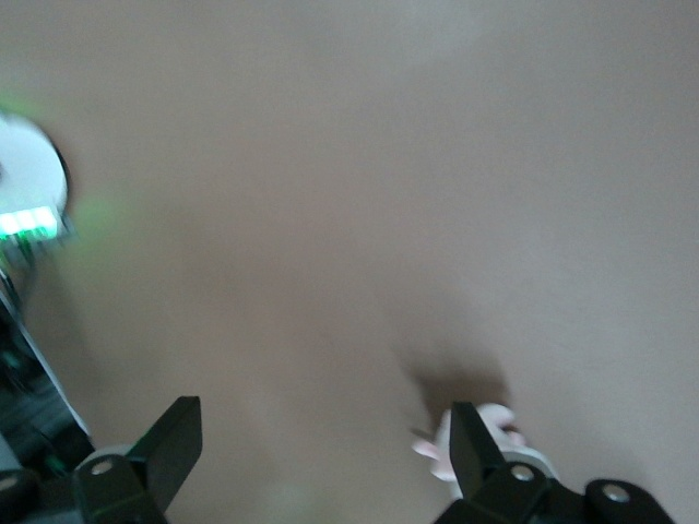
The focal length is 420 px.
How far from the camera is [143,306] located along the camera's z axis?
65.3 centimetres

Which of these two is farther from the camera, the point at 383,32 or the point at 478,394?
the point at 478,394

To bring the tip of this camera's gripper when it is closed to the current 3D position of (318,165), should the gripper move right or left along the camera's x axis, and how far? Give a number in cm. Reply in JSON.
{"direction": "left", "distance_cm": 3.3}

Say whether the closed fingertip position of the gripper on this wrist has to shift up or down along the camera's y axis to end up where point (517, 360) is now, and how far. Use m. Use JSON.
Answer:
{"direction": "down", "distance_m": 0.064}

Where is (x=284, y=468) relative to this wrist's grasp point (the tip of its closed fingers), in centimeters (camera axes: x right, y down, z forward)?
(-10.4, 27.7, 54.2)

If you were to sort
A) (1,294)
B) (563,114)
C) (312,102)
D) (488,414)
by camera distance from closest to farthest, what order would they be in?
(563,114) < (312,102) < (488,414) < (1,294)

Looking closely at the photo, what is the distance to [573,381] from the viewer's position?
1.836 ft

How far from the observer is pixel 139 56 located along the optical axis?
1.736 ft

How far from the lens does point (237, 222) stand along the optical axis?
57.6 centimetres

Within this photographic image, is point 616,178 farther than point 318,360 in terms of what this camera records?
No

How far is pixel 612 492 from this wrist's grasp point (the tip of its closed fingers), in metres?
0.098

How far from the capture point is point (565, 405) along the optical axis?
0.573m

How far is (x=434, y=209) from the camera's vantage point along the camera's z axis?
20.46 inches

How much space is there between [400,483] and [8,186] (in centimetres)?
69.1

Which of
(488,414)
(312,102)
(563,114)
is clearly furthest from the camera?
(488,414)

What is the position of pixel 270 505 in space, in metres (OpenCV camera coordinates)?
(-0.145, 0.423, 0.743)

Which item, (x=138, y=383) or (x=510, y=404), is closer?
(x=510, y=404)

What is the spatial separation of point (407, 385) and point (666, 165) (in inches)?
16.30

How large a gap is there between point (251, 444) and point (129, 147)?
49.6 centimetres

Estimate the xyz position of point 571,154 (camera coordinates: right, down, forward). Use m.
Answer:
(0.245, -0.126, 0.471)

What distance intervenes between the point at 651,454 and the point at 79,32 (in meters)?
0.939

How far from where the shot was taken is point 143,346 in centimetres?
67.9

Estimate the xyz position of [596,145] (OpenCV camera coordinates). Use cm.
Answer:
(26.9, -13.3, 46.3)

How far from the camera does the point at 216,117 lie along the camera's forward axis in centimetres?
53.5

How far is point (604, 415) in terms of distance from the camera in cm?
56.7

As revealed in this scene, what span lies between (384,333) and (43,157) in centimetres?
53.4

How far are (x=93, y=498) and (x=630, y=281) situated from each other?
1.864 ft
